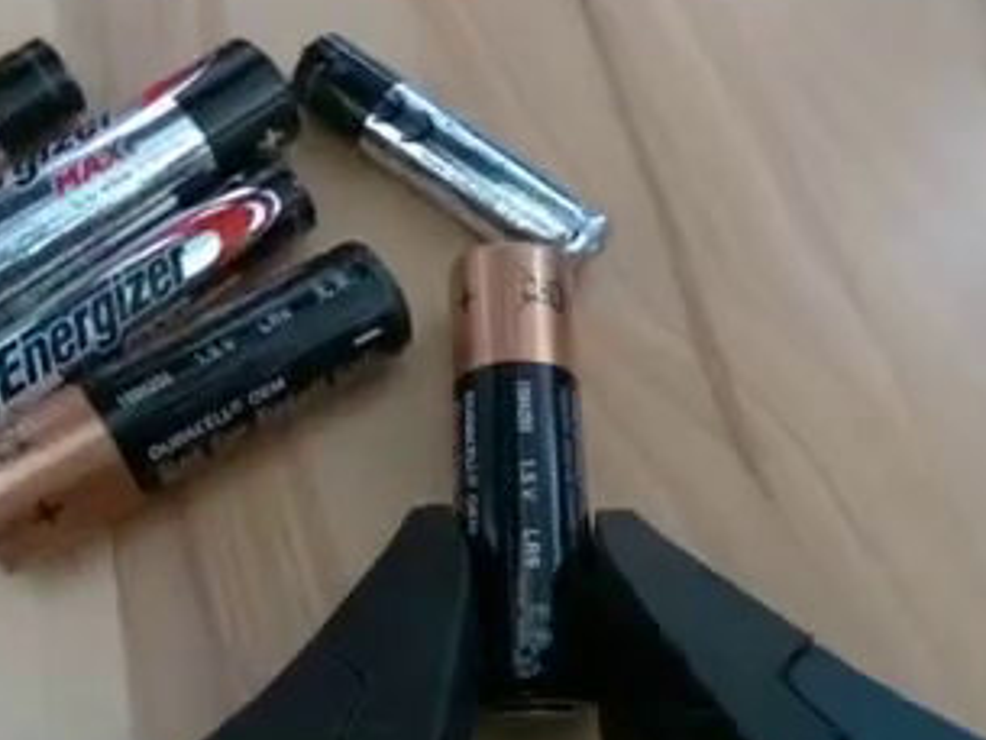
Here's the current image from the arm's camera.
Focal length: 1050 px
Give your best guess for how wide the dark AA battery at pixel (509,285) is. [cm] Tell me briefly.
Close to 1.2 cm.
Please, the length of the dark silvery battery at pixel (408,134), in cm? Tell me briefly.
4.0 cm, roughly.
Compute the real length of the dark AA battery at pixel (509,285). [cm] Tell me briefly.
Approximately 4.5 cm.
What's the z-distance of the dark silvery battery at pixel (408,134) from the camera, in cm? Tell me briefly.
Looks like 11.7 cm.
